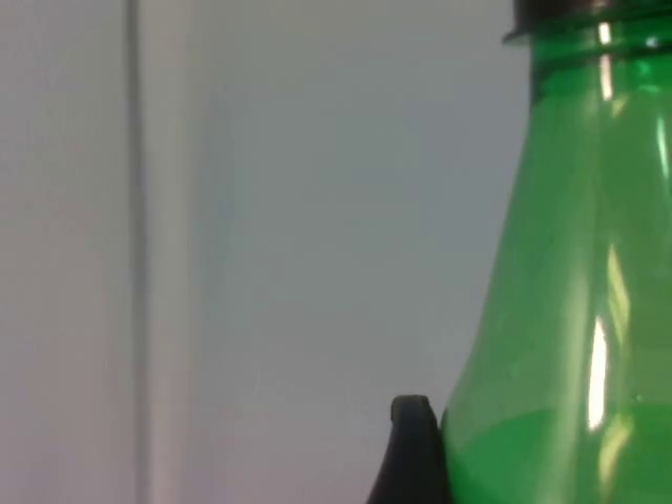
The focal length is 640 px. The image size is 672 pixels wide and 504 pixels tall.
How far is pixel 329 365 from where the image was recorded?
13.34 inches

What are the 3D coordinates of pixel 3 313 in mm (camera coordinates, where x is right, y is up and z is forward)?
(-150, -22, 291)

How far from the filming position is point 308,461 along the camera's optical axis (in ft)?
1.159

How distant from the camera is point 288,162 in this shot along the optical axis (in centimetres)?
31.4

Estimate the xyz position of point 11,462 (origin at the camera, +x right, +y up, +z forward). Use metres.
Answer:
(-0.156, -0.094, 0.308)

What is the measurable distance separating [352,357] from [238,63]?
6.27 inches

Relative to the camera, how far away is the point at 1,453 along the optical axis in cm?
30.3

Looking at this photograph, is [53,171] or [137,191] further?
[137,191]

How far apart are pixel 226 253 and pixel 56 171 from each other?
0.087 m

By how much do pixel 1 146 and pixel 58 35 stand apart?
0.189 feet

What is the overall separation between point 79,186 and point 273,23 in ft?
0.400

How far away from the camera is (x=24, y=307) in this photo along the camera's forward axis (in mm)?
299

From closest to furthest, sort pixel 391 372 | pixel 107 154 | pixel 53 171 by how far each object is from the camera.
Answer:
pixel 53 171
pixel 107 154
pixel 391 372

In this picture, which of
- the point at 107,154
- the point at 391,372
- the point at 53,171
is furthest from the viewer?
the point at 391,372

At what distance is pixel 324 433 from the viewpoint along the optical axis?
35.2 cm

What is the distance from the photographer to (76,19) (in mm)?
298

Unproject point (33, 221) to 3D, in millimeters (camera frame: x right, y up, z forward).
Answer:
(-140, 20, 296)

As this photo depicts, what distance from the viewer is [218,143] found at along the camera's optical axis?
12.55 inches

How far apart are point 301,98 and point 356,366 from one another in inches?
5.60

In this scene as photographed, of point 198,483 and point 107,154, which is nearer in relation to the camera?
point 107,154

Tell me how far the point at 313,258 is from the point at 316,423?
0.303 feet

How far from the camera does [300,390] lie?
0.337 m
